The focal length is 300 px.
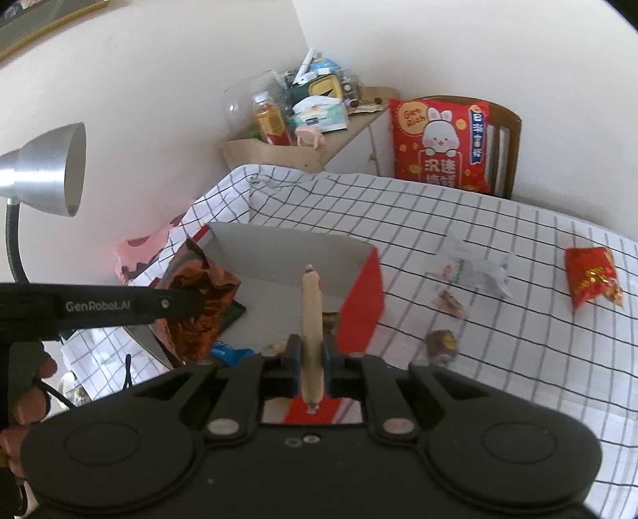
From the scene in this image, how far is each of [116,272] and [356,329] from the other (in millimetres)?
626

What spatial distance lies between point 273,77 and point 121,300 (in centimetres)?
85.5

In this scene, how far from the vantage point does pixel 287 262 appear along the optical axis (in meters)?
0.41

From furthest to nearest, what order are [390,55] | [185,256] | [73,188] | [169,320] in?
1. [390,55]
2. [73,188]
3. [185,256]
4. [169,320]

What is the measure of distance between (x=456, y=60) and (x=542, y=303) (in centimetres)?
89.1

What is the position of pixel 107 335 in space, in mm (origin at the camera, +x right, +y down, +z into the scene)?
(-373, 115, 434)

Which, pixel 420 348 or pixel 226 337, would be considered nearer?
pixel 420 348

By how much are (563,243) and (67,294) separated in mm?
568

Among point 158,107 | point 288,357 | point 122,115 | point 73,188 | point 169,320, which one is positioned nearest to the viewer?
point 288,357

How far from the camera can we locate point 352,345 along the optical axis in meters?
0.30

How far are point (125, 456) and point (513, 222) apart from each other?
0.54m

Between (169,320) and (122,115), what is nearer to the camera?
(169,320)

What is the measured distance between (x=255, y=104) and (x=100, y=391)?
72.0cm

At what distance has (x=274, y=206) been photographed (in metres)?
0.62

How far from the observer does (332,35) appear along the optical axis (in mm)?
876

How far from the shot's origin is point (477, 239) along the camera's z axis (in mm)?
409

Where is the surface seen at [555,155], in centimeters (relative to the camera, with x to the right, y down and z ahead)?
(86.9, -42.0, 73.3)

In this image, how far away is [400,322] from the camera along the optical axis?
0.35m

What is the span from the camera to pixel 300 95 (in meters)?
0.81

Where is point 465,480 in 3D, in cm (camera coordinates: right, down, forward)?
(2.6, 3.6, 3.7)

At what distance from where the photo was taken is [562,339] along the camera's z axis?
259mm

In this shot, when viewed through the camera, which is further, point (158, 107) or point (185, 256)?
point (158, 107)

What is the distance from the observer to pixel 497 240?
396mm
